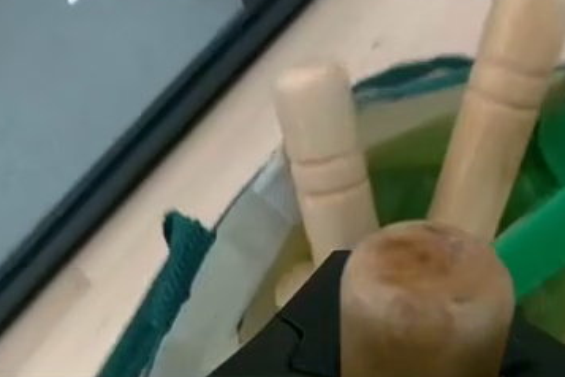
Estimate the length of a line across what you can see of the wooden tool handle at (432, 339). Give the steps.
True size ≈ 2.0 cm
Edge pixels: (341, 339), (505, 339)
Size in the image = 505 - 341 = 164 px
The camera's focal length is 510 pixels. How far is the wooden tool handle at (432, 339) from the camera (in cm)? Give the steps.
Depth = focal length × true size / size in the image = 510 × 2.0 / 164 = 6.2 cm
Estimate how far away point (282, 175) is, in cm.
11.8
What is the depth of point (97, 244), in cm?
27.7
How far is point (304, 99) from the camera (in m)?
0.100
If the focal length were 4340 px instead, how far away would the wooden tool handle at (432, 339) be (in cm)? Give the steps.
Depth = focal length × true size / size in the image = 4340 × 2.0 / 164 = 52.9 cm
